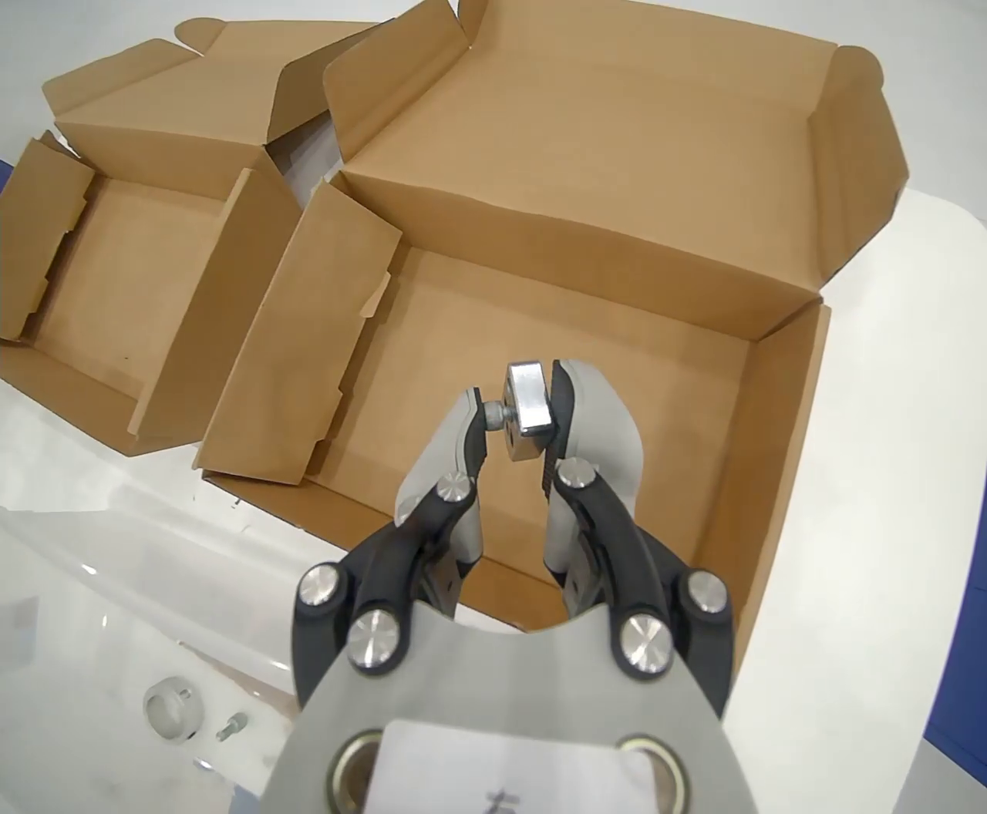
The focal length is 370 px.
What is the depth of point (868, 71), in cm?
23.0
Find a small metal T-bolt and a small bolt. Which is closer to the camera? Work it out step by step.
Small metal T-bolt: pixel (495, 415), depth ≈ 12.9 cm
Small bolt: pixel (230, 725), depth ≈ 24.9 cm
Compare the depths: 12.9 < 24.9
Closer: small metal T-bolt
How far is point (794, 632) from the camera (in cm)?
22.4
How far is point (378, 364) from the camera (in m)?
0.282
